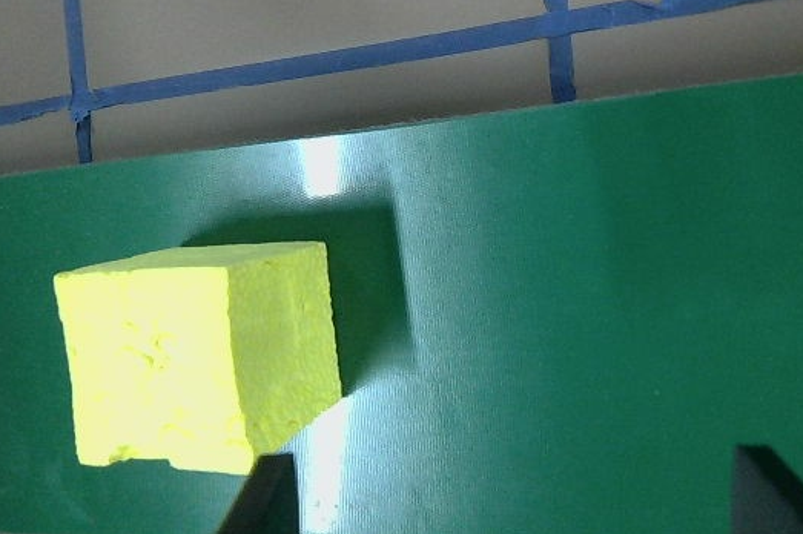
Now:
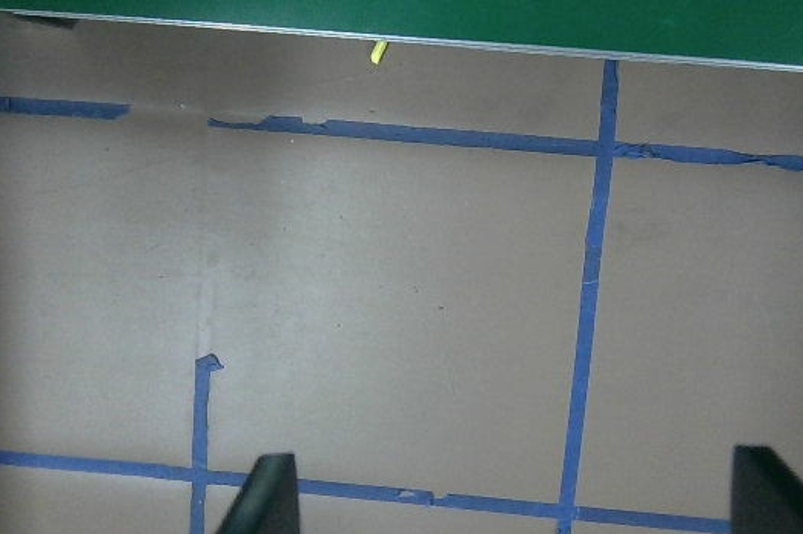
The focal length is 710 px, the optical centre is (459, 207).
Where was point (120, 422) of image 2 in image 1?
out of view
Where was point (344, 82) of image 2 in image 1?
hidden
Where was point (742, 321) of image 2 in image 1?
out of view
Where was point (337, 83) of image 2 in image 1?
hidden
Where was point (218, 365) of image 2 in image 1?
out of view
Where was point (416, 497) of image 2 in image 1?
out of view
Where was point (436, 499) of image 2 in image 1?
out of view
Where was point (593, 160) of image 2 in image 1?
out of view
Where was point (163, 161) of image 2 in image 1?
out of view
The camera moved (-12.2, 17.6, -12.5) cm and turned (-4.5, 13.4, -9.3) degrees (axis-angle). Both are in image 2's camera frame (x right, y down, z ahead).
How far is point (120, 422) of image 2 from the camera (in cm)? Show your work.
Match in image 1: out of view, so can't triangulate
Depth by eye ≈ 48.3 cm
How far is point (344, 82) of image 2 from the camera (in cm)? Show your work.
Match in image 1: hidden, so can't triangulate
Depth by eye ≈ 45.0 cm
